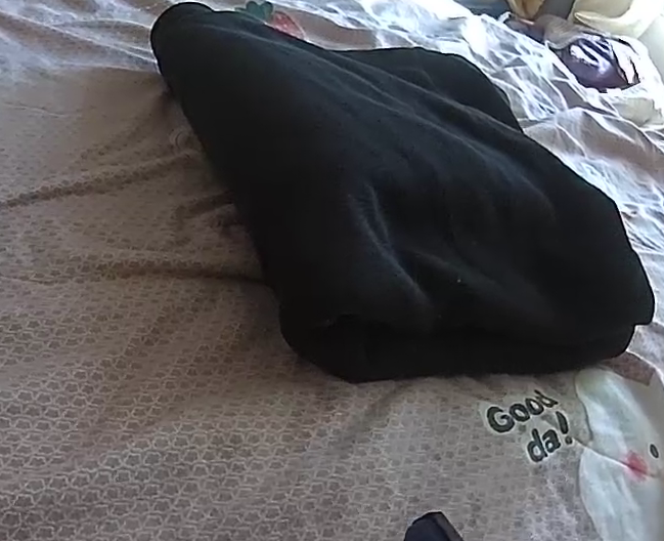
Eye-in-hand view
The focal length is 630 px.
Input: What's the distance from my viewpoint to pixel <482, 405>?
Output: 23.6 cm from the camera.
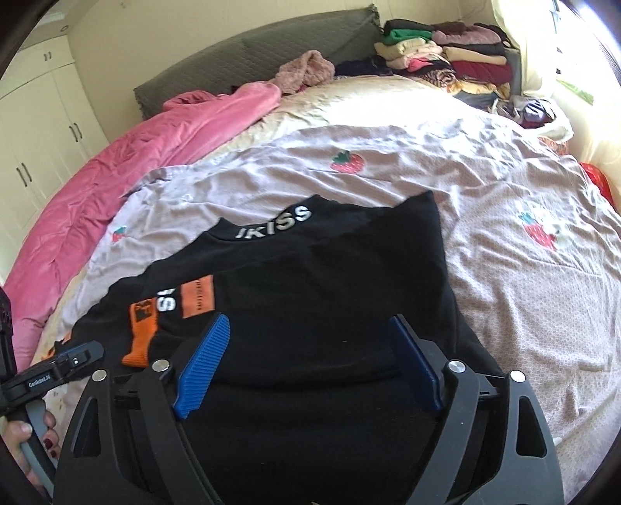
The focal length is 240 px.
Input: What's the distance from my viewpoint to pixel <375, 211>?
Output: 26.4 cm from the camera.
